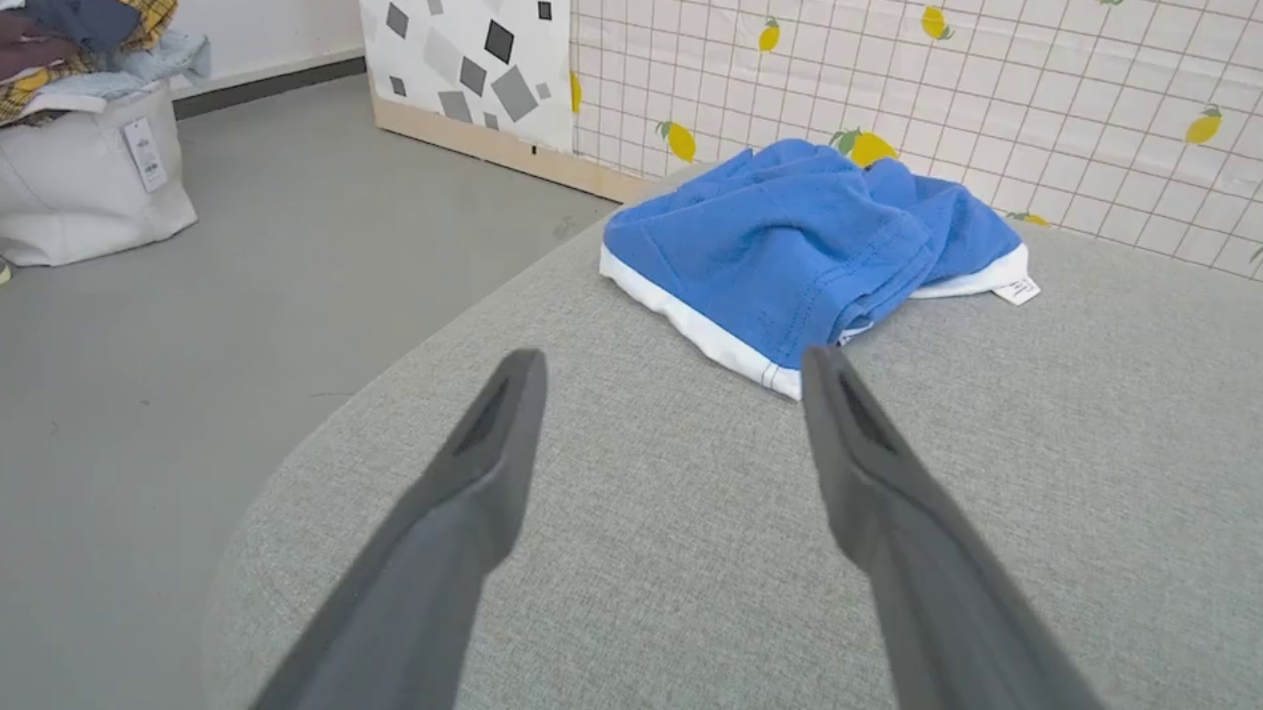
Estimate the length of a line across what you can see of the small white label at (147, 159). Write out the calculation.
Actual size ≈ 10.7 cm
Edges: (133, 120), (157, 188)
Apparent size = sqrt((157 - 133)^2 + (188 - 120)^2) = 72 px
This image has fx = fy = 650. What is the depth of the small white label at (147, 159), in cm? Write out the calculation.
Depth = focal length * actual size / apparent size = 650 * 10.7 / 72 = 96.6 cm
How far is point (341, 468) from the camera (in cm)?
28.8
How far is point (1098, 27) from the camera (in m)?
0.788
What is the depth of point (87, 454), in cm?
73.4
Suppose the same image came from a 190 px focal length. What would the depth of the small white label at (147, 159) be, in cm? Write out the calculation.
Depth = focal length * actual size / apparent size = 190 * 10.7 / 72 = 28.2 cm
